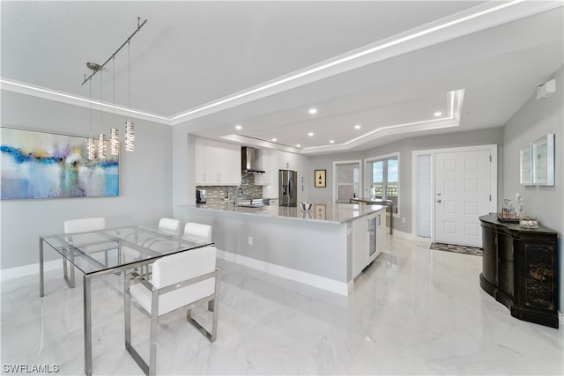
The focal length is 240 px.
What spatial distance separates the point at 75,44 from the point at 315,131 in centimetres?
399

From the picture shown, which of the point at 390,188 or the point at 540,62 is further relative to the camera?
the point at 390,188

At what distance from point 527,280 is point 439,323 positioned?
2.93 ft

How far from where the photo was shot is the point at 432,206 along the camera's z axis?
16.6ft

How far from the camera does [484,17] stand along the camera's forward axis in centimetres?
176

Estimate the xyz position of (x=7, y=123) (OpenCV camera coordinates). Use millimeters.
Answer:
(-3439, -806, 3045)

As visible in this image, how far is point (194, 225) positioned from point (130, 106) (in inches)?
98.5

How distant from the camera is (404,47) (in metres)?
2.08

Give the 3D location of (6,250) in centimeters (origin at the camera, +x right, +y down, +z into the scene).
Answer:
(-352, 80, 311)

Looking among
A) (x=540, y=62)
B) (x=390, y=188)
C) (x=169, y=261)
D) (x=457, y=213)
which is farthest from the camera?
(x=390, y=188)

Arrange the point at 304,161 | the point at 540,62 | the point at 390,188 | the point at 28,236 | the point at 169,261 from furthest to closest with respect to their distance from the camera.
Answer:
the point at 304,161
the point at 390,188
the point at 28,236
the point at 540,62
the point at 169,261

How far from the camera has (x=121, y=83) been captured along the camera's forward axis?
9.93 feet

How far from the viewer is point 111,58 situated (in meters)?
2.39

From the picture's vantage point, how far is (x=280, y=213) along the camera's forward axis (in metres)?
3.22

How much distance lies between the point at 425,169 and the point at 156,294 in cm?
543

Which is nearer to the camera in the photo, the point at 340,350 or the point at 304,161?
the point at 340,350

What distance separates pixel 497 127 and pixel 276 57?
4307 millimetres

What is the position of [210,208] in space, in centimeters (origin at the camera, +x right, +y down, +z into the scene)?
(-115, 32, 388)

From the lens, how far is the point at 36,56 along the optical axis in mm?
2398

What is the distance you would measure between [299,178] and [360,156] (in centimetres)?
200

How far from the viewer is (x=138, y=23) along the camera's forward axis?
6.28 ft

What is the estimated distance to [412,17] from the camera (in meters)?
1.82

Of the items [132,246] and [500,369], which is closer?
[500,369]
